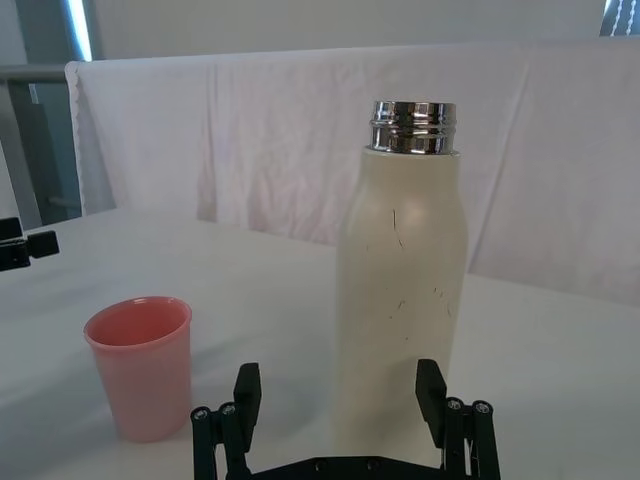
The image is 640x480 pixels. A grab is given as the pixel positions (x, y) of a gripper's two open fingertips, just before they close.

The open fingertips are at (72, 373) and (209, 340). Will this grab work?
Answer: Yes

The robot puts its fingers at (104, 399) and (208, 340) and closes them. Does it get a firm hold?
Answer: Yes

